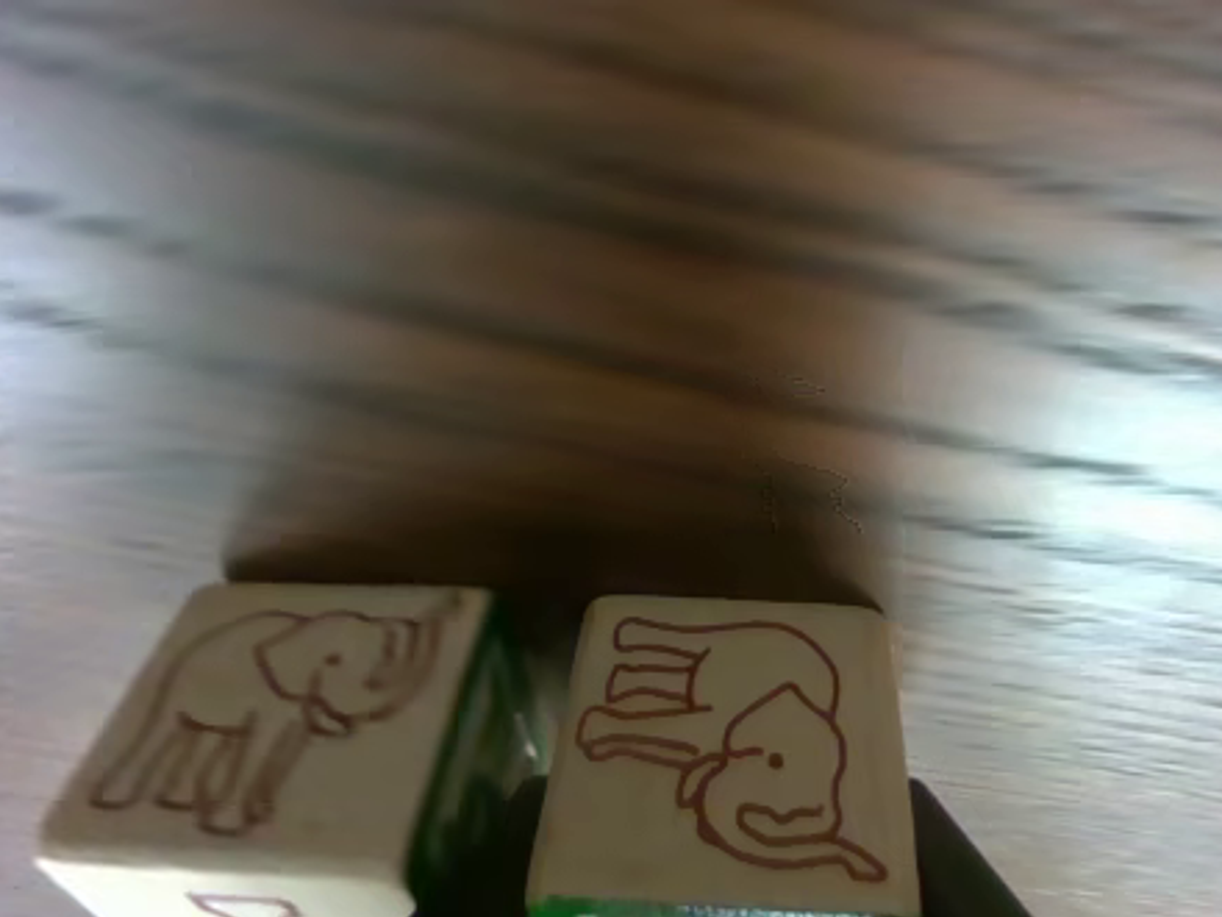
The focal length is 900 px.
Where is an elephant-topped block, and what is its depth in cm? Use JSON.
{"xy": [720, 879], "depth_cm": 6.4}
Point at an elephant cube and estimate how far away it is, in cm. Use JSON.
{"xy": [315, 754], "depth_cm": 7.4}
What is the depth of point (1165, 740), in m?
0.099
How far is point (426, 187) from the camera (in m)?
0.064
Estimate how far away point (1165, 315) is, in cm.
6.6
